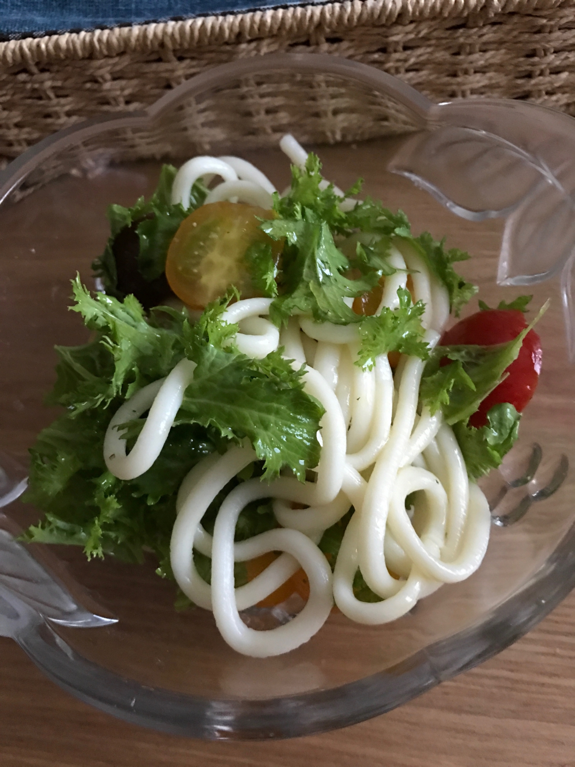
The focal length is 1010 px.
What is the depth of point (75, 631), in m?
0.252
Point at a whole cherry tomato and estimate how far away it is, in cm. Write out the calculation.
Location: (517, 369)
Edges: (485, 310), (520, 410)
Size in the image = sqrt((520 - 485)^2 + (410 - 310)^2) = 106 px
Real size: about 2.7 cm
Depth = focal length * real size / size in the image = 1010 * 2.7 / 106 = 25.7 cm
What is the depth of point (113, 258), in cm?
27.5
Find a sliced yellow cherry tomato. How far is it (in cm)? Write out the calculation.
Location: (216, 252)
Edges: (176, 293), (257, 208)
Size in the image = sqrt((257 - 176)^2 + (293 - 208)^2) = 117 px
Real size: about 3.0 cm
Depth = focal length * real size / size in the image = 1010 * 3.0 / 117 = 25.9 cm
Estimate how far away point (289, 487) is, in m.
0.243
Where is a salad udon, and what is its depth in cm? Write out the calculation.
Location: (281, 403)
Edges: (70, 307), (484, 472)
Size in the image = sqrt((484 - 70)^2 + (472 - 307)^2) = 446 px
Real size: about 10.8 cm
Depth = focal length * real size / size in the image = 1010 * 10.8 / 446 = 24.5 cm
